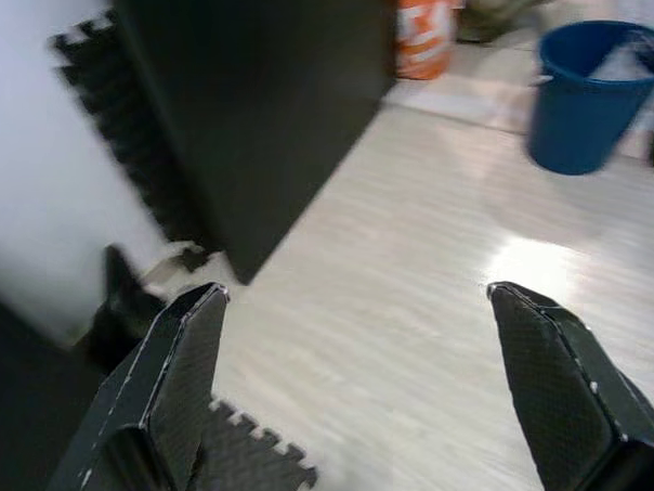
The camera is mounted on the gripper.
**Question:** What's the depth to the spot at (570, 284)? No need to be exact.
**Answer:** approx. 96 centimetres

**Question:** Distance from the spot at (335, 299) to the spot at (623, 40)? No need to be exact.
**Answer:** approx. 95 centimetres

**Question:** what is distance of the spot at (558, 332) to the camera
No need to be exact.
**Answer:** approx. 8 centimetres

**Question:** Taking depth into account, what's the distance between the spot at (558, 332) and the spot at (72, 50)? No need to be exact.
**Answer:** approx. 82 centimetres

**Question:** At what distance from the camera does the spot at (308, 218) appear? No need to be exact.
**Answer:** approx. 118 centimetres

